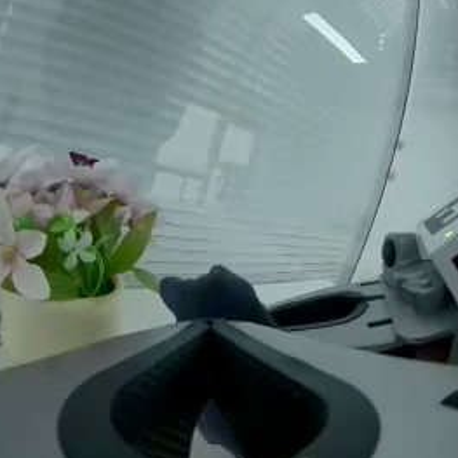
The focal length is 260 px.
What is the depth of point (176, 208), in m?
0.418
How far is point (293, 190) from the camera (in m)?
0.527
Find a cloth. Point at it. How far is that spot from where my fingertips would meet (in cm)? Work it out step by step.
Where the fingertips would meet: pixel (226, 313), depth ≈ 11.0 cm
Cloth: pixel (218, 291), depth ≈ 13.5 cm
Ahead = object depth - fingertip depth = 13.5 - 11.0 = 2.5 cm
Right of the fingertips ≈ -0.3 cm
Down from the fingertips ≈ 0.0 cm
Distance = √(ahead² + right² + down²) = √(2.5² + (-0.3)² + 0.0²) = 2.5 cm
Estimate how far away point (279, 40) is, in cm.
42.1
